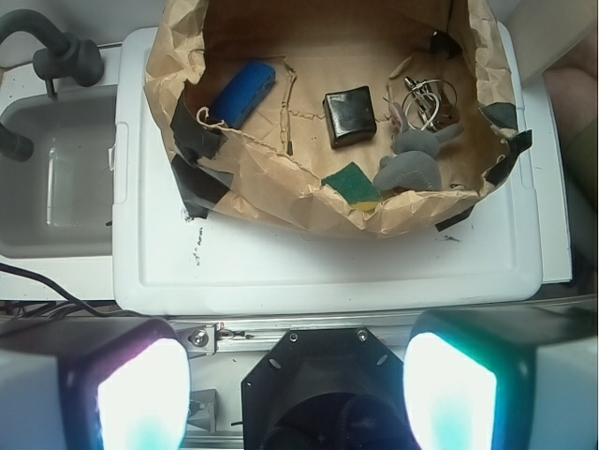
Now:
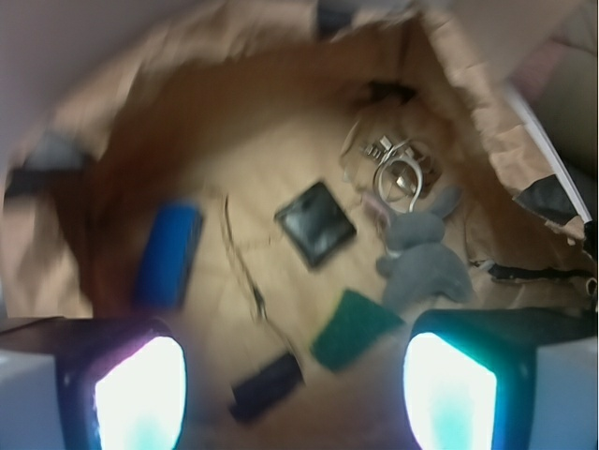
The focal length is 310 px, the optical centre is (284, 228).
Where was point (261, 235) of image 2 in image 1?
[309, 111]
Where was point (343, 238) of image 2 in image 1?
[364, 131]
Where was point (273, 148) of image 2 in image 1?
[343, 56]
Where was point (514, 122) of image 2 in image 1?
[502, 65]
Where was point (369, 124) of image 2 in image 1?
[419, 66]
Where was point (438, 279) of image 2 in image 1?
[417, 174]
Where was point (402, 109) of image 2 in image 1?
[448, 63]
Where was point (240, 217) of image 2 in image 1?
[299, 93]
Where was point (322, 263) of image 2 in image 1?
[343, 148]
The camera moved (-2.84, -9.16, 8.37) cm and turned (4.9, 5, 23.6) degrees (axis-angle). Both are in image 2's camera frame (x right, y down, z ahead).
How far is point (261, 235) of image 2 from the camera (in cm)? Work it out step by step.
In image 1: (309, 111)
Lens distortion: small
Without the rotation = (309, 111) rotated by (-4.9, -5, -23.6) degrees = (240, 145)
Parallax in y = 145 − 235 = -90 px
Pixels from centre = 145 − 228 = -83 px
Depth = (focal length × move down − pixels from centre × move ahead) / parallax = (310 × (-9.16) − (-83) × 8.37) / (-90) = (-2839.6 − (-694.71)) / (-90) = -2144.89 / (-90) = 23.8 cm
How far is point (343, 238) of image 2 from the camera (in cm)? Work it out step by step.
In image 1: (364, 131)
Lens distortion: small
Without the rotation = (364, 131) rotated by (-4.9, -5, -23.6) degrees = (297, 142)
Parallax in y = 142 − 238 = -96 px
Pixels from centre = 142 − 228 = -86 px
Depth = (focal length × move down − pixels from centre × move ahead) / parallax = (310 × (-9.16) − (-86) × 8.37) / (-96) = (-2839.6 − (-719.82)) / (-96) = -2119.78 / (-96) = 22.1 cm
